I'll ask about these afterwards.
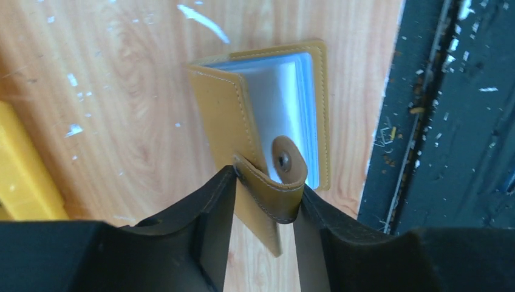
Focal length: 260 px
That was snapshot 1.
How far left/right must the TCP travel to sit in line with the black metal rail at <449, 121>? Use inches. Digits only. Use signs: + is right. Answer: 5
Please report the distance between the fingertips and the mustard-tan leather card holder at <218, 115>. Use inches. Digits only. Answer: 2
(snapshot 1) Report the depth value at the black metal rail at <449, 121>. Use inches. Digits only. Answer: 7
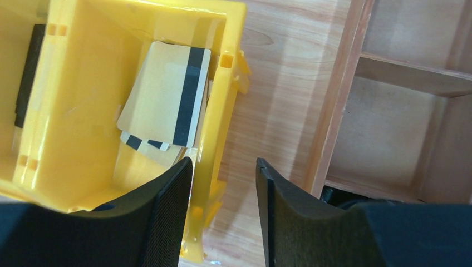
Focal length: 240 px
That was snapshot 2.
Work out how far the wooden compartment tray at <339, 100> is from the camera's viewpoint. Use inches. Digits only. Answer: 6
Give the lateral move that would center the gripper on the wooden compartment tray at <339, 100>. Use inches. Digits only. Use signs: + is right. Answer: 3
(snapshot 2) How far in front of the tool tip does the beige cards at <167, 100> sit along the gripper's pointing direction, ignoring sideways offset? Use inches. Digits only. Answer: 3
